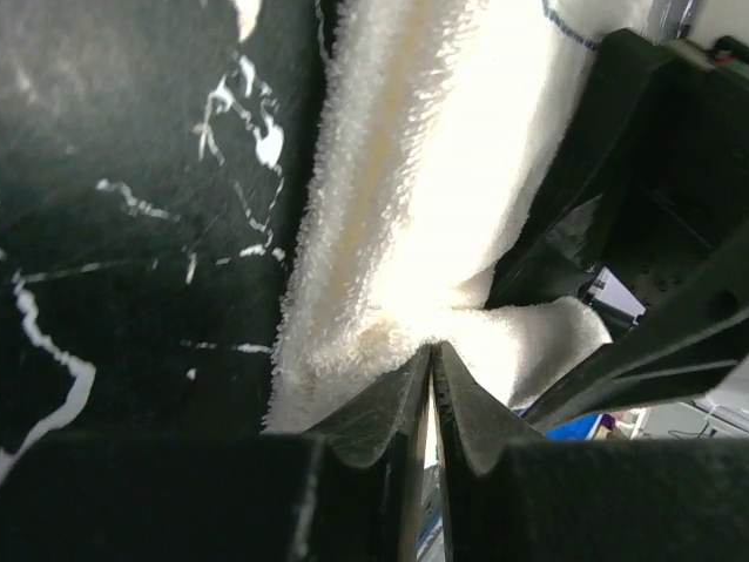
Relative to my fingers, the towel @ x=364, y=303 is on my left.
